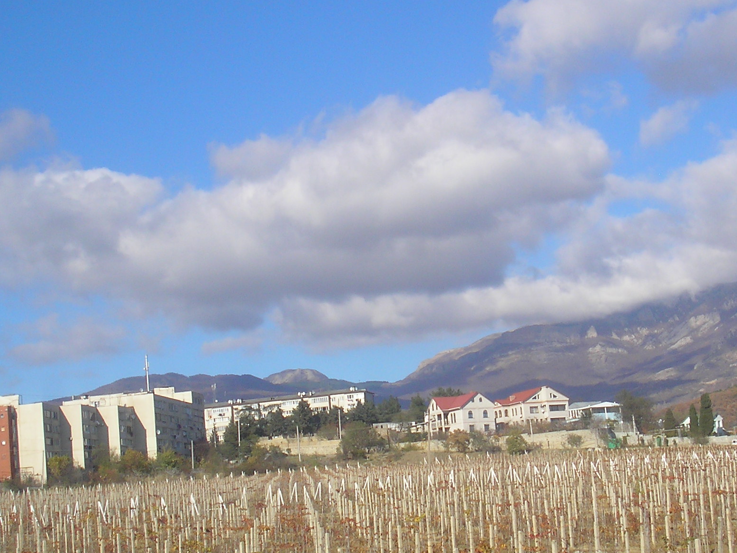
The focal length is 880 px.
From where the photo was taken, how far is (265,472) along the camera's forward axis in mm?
63145

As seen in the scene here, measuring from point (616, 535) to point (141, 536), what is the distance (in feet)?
39.1

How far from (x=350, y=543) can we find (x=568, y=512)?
19.9 feet

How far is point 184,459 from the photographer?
7682 centimetres

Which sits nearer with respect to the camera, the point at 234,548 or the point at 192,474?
the point at 234,548

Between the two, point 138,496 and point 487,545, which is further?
point 138,496

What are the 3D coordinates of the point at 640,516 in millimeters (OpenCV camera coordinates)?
(6948, 6143, 22083)

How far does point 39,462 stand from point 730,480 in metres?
65.9

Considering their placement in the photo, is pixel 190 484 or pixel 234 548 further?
pixel 190 484

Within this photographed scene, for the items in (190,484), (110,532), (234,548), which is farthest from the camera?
(190,484)

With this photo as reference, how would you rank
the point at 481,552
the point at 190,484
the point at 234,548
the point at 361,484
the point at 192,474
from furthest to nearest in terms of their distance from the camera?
the point at 192,474 > the point at 190,484 > the point at 361,484 > the point at 234,548 > the point at 481,552

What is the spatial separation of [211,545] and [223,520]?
5.70 m

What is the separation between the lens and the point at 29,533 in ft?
94.2

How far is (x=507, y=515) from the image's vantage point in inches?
1013

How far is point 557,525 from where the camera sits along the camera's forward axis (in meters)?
21.1

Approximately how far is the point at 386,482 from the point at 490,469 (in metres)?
5.39

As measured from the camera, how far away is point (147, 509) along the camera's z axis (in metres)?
28.1

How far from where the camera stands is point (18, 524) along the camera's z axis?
25.7 metres

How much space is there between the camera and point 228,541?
2027cm

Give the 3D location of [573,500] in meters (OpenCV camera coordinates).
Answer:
(6.34, 6.96, 26.85)

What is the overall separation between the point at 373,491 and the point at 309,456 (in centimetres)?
4172

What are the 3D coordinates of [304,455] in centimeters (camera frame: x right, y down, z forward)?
(-540, 1542, 7545)

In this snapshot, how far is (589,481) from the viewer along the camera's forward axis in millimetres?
34010
